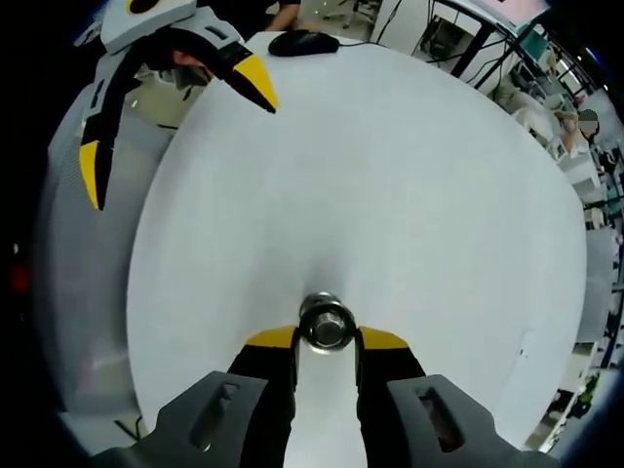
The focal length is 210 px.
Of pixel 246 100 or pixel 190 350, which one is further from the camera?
pixel 246 100

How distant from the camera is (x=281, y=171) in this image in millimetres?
193

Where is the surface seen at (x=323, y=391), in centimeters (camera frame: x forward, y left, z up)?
(16.3, -0.4, -14.9)

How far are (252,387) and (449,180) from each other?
25.9 centimetres

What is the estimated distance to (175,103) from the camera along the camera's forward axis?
0.765 metres

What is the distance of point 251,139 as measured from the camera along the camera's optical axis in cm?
19.7

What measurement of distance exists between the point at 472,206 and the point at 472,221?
20mm

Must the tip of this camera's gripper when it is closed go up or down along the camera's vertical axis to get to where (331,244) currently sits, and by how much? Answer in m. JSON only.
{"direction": "up", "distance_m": 0.057}

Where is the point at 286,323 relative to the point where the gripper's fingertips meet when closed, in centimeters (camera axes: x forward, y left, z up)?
(4.6, 3.4, -1.3)

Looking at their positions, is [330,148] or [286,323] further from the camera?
[330,148]

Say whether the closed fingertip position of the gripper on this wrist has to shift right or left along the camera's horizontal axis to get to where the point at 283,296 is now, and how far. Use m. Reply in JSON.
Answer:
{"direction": "left", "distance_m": 0.036}

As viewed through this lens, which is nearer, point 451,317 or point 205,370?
point 205,370

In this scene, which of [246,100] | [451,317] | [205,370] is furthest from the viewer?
[246,100]

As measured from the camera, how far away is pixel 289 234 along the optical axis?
0.184m

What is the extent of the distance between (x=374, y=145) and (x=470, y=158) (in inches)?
5.76

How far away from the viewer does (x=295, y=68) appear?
219 mm

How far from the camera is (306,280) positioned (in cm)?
17.9

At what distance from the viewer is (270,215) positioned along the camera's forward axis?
7.30 inches

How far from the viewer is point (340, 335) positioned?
117 mm

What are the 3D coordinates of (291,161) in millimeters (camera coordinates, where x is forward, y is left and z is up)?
(195, 28, 77)

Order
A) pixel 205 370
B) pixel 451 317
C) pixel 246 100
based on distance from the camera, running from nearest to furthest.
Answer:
1. pixel 205 370
2. pixel 451 317
3. pixel 246 100

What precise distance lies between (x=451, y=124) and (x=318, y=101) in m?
0.192

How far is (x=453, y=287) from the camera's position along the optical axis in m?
0.185

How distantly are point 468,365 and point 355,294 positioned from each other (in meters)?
0.188

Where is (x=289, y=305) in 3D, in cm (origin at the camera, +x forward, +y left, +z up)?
(17.4, 2.7, -5.9)

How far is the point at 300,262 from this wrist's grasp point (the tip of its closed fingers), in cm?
7.1

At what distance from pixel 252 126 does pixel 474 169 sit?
11.24 inches
